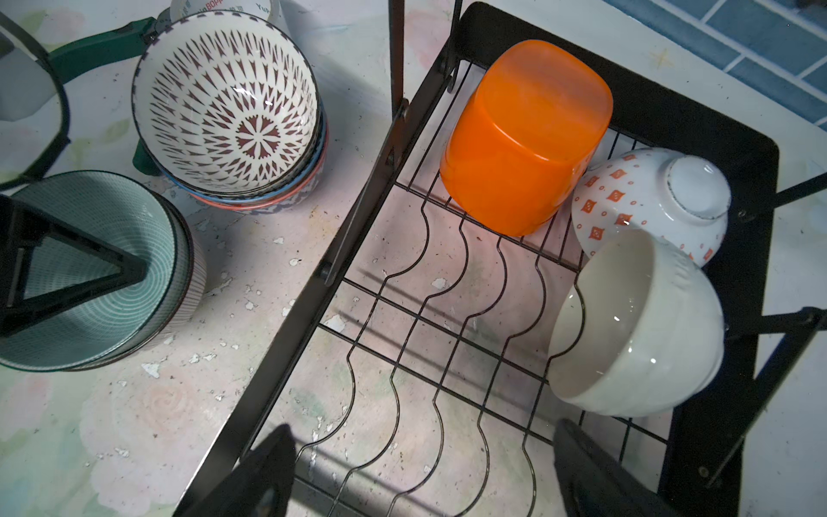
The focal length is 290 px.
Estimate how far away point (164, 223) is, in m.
0.194
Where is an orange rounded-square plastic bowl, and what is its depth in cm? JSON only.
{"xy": [535, 117], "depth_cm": 18.4}
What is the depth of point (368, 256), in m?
0.258
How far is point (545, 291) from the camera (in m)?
0.255
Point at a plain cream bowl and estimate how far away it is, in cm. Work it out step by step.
Position in the image: (644, 358)
Edges: (618, 415), (674, 245)
Size in pixels = √((674 - 618)² + (415 - 245)²) = 179 px
Real size ≈ 9.1 cm
Distance from the camera = focal length × real size / size in pixels = 290 × 9.1 / 179 = 14.7 cm
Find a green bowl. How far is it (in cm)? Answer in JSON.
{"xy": [104, 203], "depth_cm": 19.2}
